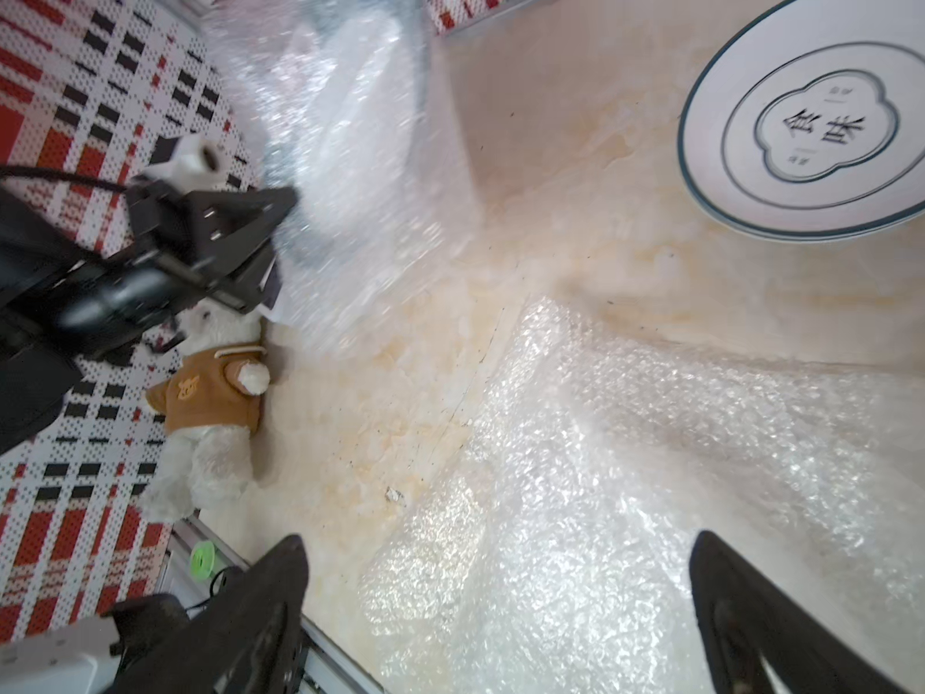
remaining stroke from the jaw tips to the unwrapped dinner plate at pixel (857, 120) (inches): 9
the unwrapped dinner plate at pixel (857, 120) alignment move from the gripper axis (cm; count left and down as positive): (-25, -10)
